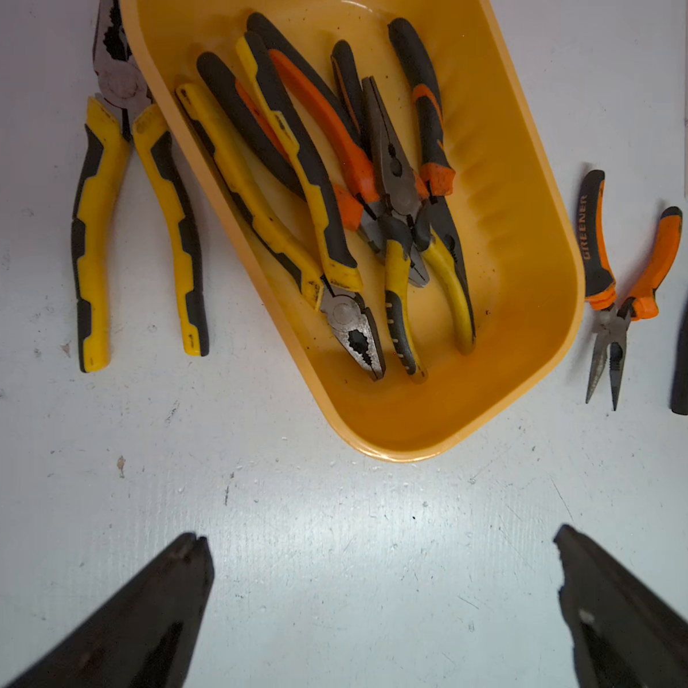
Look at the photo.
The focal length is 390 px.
Estimate the distance between the fingertips and the storage box at (530, 333). [centimeters] Number only.
=> 18.4
